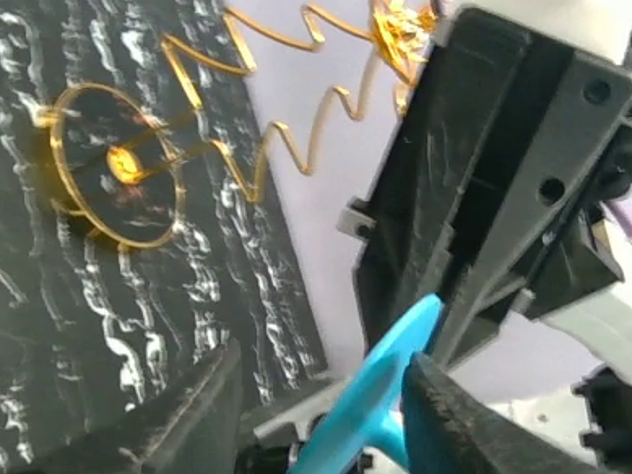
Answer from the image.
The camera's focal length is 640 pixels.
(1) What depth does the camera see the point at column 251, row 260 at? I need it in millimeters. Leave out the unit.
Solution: 777
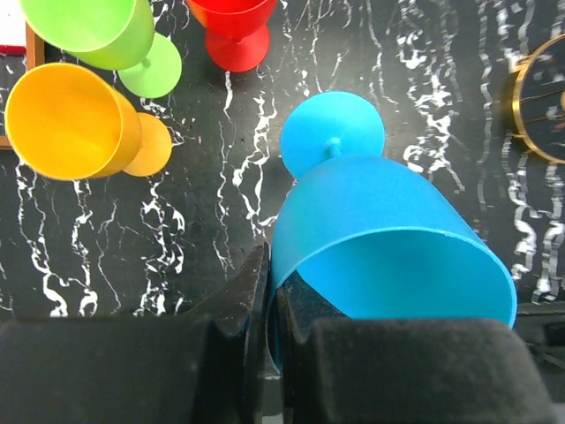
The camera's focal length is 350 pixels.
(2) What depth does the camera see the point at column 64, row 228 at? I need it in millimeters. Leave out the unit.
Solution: 417
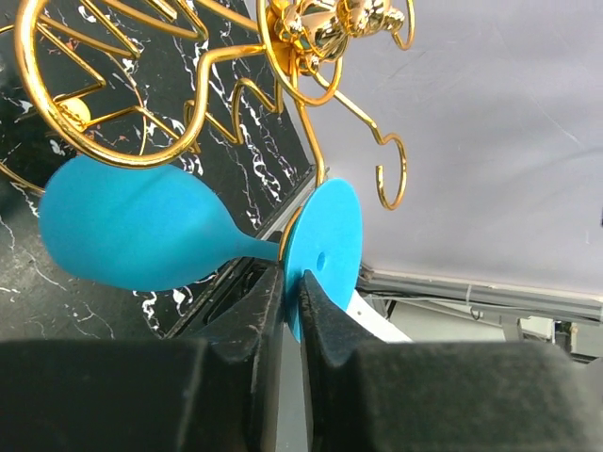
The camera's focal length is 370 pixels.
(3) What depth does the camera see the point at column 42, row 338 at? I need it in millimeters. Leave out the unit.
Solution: 347
